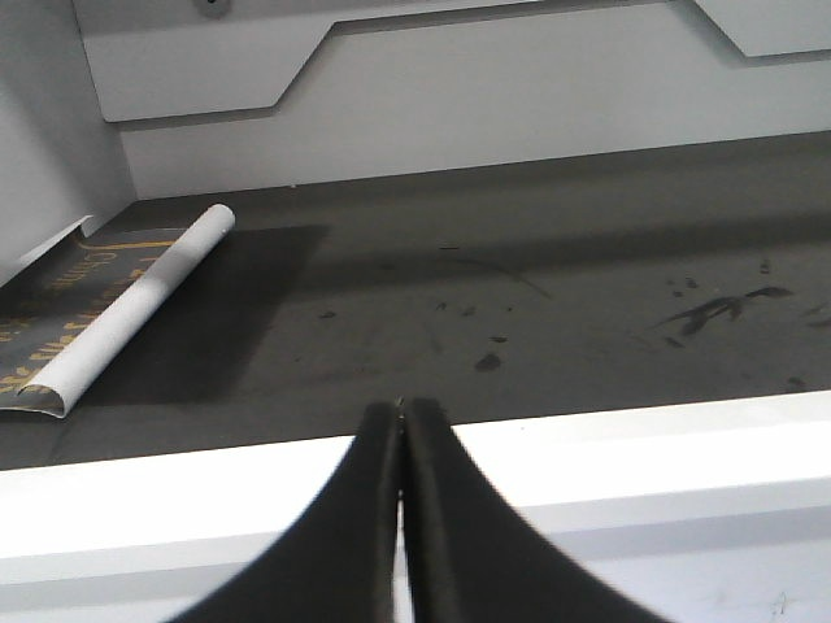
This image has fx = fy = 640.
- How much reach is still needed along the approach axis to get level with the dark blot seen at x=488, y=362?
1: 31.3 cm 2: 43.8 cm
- 1: 31.3 cm
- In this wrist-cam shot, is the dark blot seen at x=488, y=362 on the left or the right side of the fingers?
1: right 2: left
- 1: right
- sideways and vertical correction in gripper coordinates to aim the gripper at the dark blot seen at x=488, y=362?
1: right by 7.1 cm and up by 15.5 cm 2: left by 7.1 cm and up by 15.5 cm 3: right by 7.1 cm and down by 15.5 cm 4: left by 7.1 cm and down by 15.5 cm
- 3: right by 7.1 cm and down by 15.5 cm
